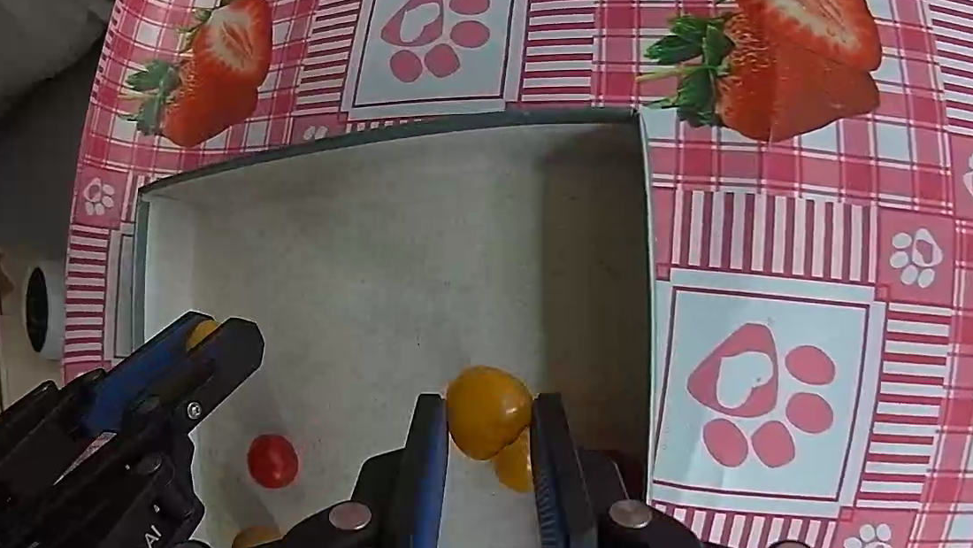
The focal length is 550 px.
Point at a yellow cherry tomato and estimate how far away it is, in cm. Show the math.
Pixel: (486, 404)
Edge pixels: (453, 379), (514, 440)
Size in the image = sqrt((514 - 453)^2 + (440 - 379)^2) = 86 px
Physical size ≈ 2.0 cm
Distance from the camera = focal length * physical size / size in the image = 550 * 2.0 / 86 = 12.8 cm
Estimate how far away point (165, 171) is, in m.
0.238
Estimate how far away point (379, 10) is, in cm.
21.1
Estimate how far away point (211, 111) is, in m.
0.240
